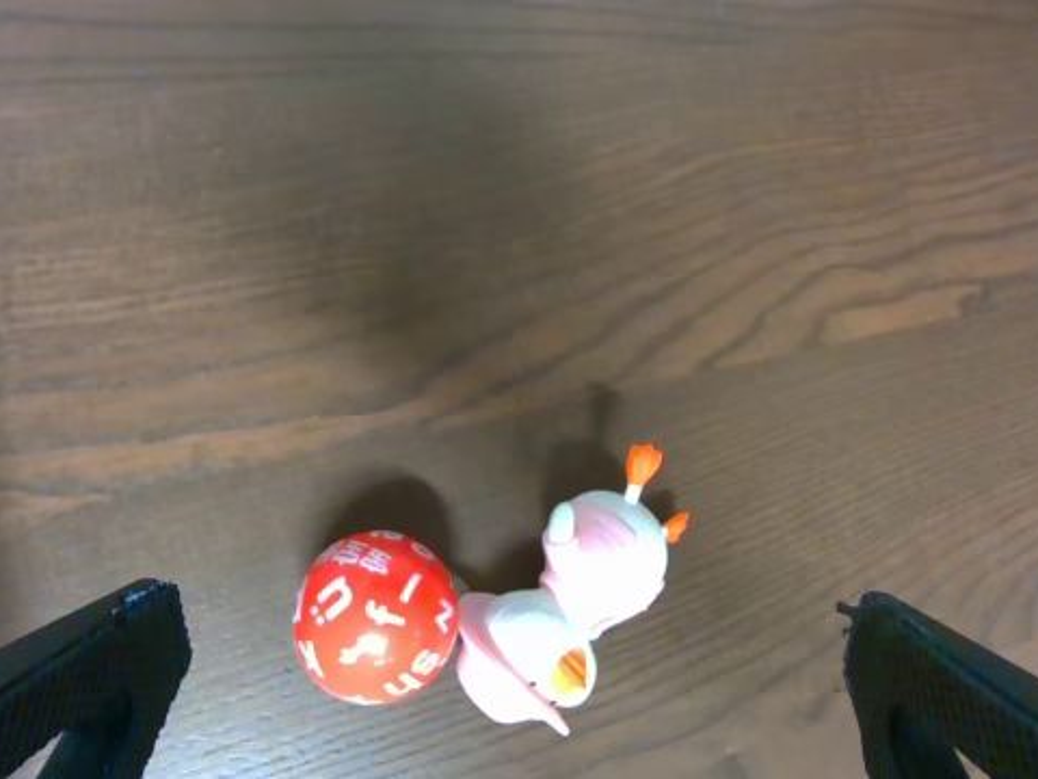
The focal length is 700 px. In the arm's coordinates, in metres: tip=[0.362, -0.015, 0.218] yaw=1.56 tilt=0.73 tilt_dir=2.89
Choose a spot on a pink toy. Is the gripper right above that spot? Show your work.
Pink toy: at (528, 628)
Where the gripper would land: (411, 607)
Offset right in the image ≈ 0.047 m
Offset up in the image ≈ -0.007 m
Image right, in the arm's axes = (cos(yaw), sin(yaw)) = (cos(1.56), sin(1.56)) = (0.011, 1.000)
Image up, in the arm's axes = (-sin(yaw), cos(yaw)) = (-1.000, 0.011)
Move = offset right * image right + offset up * image up = 0.047 * (0.011, 1.000) + (-0.007) * (-1.000, 0.011) = (0.008, 0.047) m
New position = tip + move = (0.362, -0.015) + (0.008, 0.047) = (0.370, 0.032) m
Distance to move = sqrt(0.008^2 + 0.047^2) = 0.048 m
Lined up (within 0.02 m)? 0.048 >= 0.02, so no
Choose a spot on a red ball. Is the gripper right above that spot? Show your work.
Red ball: at (375, 619)
Where the gripper would land: (411, 607)
Offset right in the image ≈ -0.013 m
Offset up in the image ≈ -0.004 m
Image right, in the arm's axes = (cos(yaw), sin(yaw)) = (cos(1.56), sin(1.56)) = (0.011, 1.000)
Image up, in the arm's axes = (-sin(yaw), cos(yaw)) = (-1.000, 0.011)
Move = offset right * image right + offset up * image up = -0.013 * (0.011, 1.000) + (-0.004) * (-1.000, 0.011) = (0.004, -0.013) m
New position = tip + move = (0.362, -0.015) + (0.004, -0.013) = (0.366, -0.028) m
Distance to move = sqrt(0.004^2 + (-0.013)^2) = 0.014 m
Lined up (within 0.02 m)? 0.014 < 0.02, so yes
